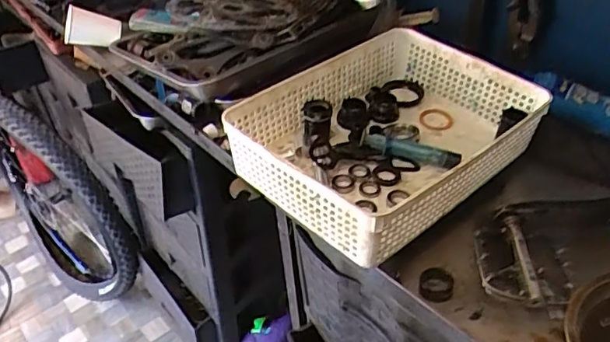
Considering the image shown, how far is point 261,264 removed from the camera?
46.69 inches

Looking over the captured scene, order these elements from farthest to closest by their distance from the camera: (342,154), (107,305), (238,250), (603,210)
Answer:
(107,305)
(238,250)
(342,154)
(603,210)

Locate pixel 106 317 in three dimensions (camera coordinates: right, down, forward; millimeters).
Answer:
(-582, 430, 1608)

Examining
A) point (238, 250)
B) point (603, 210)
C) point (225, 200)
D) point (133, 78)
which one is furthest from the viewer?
point (238, 250)

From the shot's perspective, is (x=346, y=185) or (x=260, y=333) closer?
(x=346, y=185)

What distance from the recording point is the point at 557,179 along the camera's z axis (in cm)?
66.8

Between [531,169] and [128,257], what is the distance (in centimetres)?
106.3

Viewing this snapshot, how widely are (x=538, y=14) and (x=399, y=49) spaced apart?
19.2cm

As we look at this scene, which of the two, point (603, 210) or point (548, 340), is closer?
point (548, 340)

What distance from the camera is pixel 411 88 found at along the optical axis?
77.7 cm

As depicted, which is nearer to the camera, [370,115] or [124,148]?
[370,115]

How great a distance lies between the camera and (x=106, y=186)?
1415 millimetres

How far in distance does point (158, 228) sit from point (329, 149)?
27.30 inches

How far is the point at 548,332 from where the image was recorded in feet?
1.659

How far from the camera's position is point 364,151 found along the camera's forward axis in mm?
670

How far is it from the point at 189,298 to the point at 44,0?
0.753 meters

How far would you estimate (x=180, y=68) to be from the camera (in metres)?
0.752

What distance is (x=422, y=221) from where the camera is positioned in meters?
0.563

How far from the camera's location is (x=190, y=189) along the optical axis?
3.148 feet

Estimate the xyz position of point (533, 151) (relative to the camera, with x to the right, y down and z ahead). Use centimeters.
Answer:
(28.7, -2.4, 69.1)

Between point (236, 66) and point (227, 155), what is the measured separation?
4.79 inches

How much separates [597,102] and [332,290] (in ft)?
1.330

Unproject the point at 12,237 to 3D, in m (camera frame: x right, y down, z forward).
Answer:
(-0.999, 0.227, 1.872)
